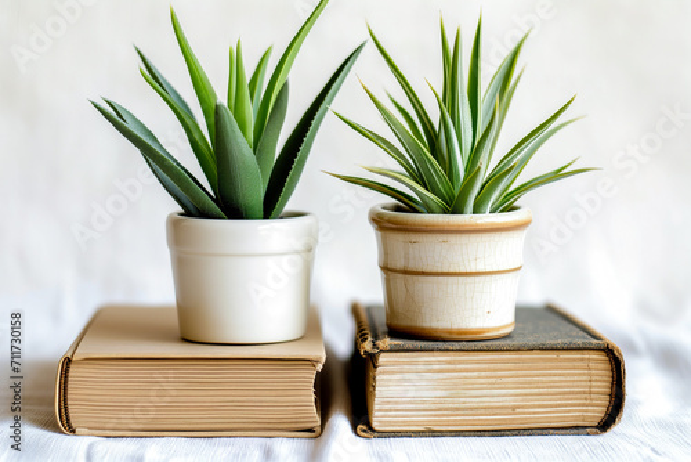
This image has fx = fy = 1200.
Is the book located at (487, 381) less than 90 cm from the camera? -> yes
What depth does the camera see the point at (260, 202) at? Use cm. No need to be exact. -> 75
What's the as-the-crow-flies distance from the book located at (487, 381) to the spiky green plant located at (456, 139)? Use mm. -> 149
